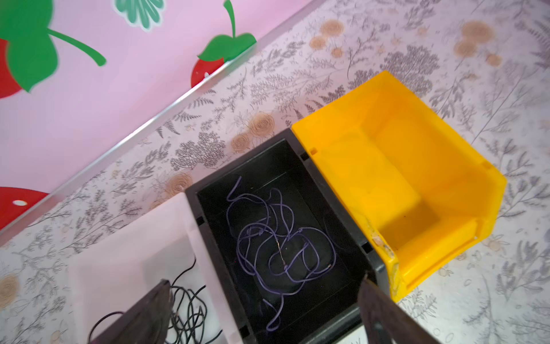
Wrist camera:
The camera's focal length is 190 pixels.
Of the two candidates, the black plastic bin at 308,313 and the yellow plastic bin at 415,185, the one nearest the TCP is the black plastic bin.
